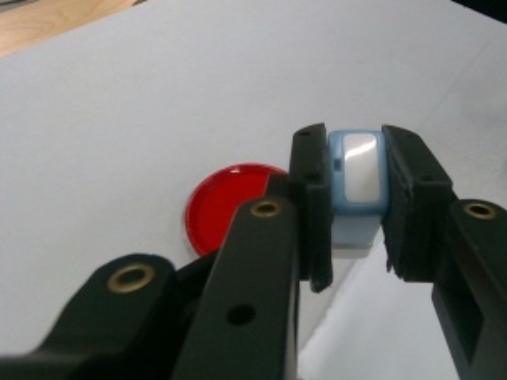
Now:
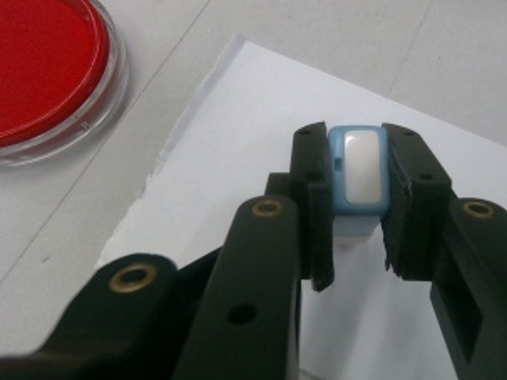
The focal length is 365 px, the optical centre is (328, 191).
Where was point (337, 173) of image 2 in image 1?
moved
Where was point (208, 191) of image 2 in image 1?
[364, 327]
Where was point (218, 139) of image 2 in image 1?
[371, 291]
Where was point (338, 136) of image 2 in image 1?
moved
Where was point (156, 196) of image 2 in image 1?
[331, 323]
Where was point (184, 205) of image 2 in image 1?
[349, 333]
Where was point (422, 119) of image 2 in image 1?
hidden
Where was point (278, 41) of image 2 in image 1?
hidden
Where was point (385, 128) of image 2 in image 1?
on the gripper
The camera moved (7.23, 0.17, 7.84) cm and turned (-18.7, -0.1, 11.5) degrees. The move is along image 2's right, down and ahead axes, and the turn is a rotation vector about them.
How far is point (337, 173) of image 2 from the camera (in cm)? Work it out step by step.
In image 1: it moved, so can't triangulate
Depth by eye ≈ 10.0 cm
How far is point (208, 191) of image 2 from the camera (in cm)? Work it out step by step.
In image 1: (364, 327)
Lens distortion: small
With the camera's turn undone = (364, 327) rotated by (18.7, 0.1, -11.5) degrees = (376, 194)
Disparity in x = 376 - 208 = 168 px
Pixels from centre = 376 - 328 = 48 px
Depth = (focal length × move right - pixels from centre × move ahead) / disparity = (365 × 7.23 - 48 × 7.84) / 168 = (2638.95 - 376.32) / 168 = 2262.63 / 168 = 13.5 cm
